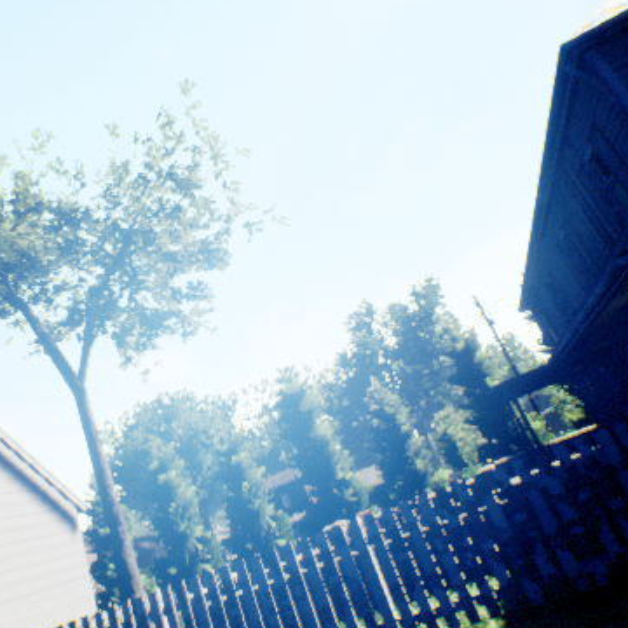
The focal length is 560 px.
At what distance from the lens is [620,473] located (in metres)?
5.78

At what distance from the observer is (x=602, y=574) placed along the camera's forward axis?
223 inches

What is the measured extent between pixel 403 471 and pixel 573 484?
98.6ft

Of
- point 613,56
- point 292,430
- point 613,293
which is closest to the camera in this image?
point 613,56

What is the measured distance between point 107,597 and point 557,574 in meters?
41.3

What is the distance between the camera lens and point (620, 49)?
972cm

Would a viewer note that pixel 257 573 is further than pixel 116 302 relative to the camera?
No

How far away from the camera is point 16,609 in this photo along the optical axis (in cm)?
2412

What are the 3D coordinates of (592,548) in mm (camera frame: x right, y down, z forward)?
(2540, 2174, 5712)

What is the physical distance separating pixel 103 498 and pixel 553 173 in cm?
1659

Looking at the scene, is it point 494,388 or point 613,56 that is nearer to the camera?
point 613,56

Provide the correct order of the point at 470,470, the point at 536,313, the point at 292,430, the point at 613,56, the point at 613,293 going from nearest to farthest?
the point at 613,56, the point at 613,293, the point at 536,313, the point at 292,430, the point at 470,470

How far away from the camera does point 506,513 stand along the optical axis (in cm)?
876

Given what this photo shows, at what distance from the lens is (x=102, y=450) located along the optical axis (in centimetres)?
1901

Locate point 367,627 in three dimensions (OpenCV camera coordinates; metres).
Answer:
(0.49, 3.23, 6.08)

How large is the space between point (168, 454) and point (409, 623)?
35722 millimetres

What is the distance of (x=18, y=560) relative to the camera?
25.2 m

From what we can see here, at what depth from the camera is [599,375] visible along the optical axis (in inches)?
836

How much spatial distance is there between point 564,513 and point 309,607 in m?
2.79

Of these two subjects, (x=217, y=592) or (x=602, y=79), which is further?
(x=602, y=79)

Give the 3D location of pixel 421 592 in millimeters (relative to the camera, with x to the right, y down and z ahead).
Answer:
(1030, 2810, 6014)

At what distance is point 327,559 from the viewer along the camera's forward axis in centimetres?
632

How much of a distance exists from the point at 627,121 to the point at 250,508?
31.9 meters
